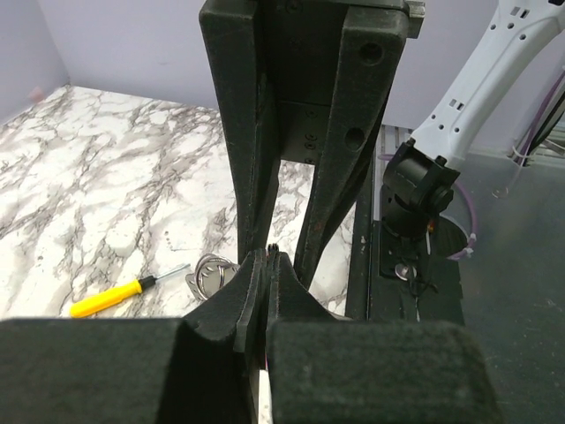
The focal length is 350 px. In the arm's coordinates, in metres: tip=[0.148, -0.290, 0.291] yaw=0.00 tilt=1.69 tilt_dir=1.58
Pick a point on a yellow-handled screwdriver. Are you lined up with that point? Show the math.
Yellow-handled screwdriver: pixel (113, 298)
Going straight down, the gripper lands: below the image
Error right in the image ≈ -0.190 m
Error up in the image ≈ 0.142 m
Image right, in the arm's axes = (cos(yaw), sin(yaw)) = (cos(0.00), sin(0.00)) = (1.000, 0.000)
Image up, in the arm's axes = (-sin(yaw), cos(yaw)) = (0.000, 1.000)
Move = error right × image right + error up × image up = -0.190 × (1.000, 0.000) + 0.142 × (0.000, 1.000) = (-0.190, 0.142) m
New position = tip + move = (0.148, -0.290) + (-0.190, 0.142) = (-0.042, -0.148) m
Distance to move = √((-0.190)² + 0.142²) = 0.237 m
Lined up (within 0.02 m)? 0.237 ≥ 0.02, so no
